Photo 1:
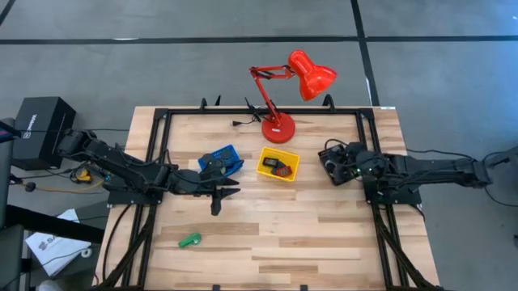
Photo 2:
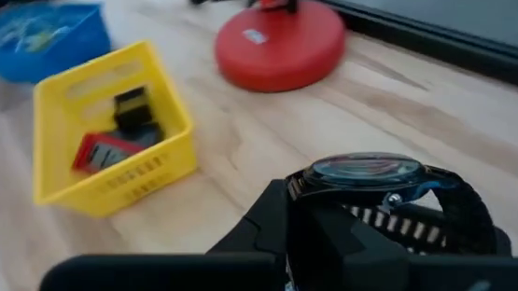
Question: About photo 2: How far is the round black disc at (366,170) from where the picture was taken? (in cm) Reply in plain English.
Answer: About 9.2 cm.

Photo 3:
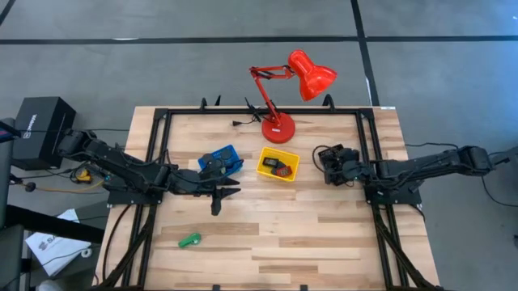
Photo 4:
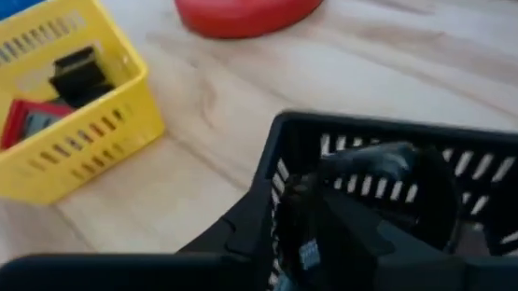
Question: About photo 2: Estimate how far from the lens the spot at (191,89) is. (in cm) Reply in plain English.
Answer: I'd say 33.7 cm.

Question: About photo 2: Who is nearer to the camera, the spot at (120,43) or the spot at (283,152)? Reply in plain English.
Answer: Going with the spot at (283,152).

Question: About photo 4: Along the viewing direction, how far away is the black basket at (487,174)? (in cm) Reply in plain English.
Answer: Its depth is about 11.7 cm.

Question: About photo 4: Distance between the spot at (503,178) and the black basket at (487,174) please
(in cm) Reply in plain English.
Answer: Close to 0.6 cm.

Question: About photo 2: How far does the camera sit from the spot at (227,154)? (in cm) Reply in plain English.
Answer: The camera is 27.0 cm from the spot at (227,154).

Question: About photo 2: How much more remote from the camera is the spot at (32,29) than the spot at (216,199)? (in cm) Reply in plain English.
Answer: The gap is 14.1 cm.

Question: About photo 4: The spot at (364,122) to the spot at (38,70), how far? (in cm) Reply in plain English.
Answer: About 27.1 cm, straight-line.

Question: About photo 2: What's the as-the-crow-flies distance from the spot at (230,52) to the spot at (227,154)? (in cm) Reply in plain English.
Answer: Just about 12.1 cm.

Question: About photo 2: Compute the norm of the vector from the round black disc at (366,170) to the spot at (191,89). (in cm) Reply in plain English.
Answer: ~27.6 cm

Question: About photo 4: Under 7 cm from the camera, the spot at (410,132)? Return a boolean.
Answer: False

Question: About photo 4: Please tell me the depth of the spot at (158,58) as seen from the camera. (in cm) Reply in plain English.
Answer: I'd estimate 27.3 cm.

